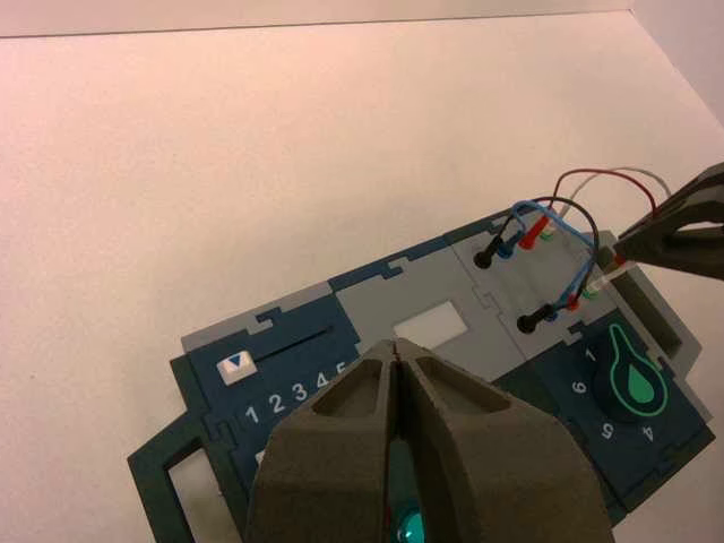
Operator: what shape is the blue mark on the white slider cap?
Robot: triangle
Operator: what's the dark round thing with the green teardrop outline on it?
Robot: a rotary knob
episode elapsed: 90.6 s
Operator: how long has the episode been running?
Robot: 90.6 s
Operator: I want to know how far the spot at (92, 105) is from the camera. (in m)
Robot: Around 0.462 metres
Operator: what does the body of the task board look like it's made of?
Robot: plastic
